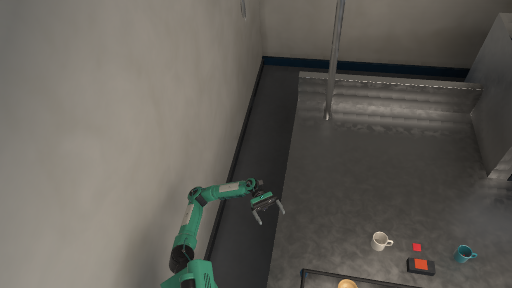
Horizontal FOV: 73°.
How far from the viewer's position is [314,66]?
4.637 meters

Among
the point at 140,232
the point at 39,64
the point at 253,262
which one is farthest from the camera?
the point at 253,262

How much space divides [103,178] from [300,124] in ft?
5.558

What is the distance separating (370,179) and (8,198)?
2.065m

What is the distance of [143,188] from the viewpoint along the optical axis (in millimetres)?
1790

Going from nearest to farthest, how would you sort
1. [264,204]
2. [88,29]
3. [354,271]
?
[88,29] < [264,204] < [354,271]

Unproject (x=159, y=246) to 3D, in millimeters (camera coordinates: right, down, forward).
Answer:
(-570, 605, 2060)

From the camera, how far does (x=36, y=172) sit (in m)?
1.090

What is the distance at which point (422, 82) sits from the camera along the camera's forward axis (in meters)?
2.639

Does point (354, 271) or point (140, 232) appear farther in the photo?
point (354, 271)

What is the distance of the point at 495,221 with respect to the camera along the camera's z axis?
216.0cm

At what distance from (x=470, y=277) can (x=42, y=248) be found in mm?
2111

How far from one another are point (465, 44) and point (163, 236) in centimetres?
395.1

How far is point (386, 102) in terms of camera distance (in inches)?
110.54

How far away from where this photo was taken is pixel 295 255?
6.914 feet

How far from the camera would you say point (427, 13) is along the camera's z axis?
12.641 feet

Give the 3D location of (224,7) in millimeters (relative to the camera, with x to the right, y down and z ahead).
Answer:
(-255, -1104, 2823)

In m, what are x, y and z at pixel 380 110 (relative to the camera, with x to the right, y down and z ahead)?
(1.008, -0.271, 2.825)

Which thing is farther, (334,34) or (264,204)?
(334,34)

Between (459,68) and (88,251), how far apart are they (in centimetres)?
449.6

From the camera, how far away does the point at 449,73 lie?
433.1 centimetres

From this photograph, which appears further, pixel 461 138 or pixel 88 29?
pixel 461 138

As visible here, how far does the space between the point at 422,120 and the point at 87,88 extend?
94.58 inches
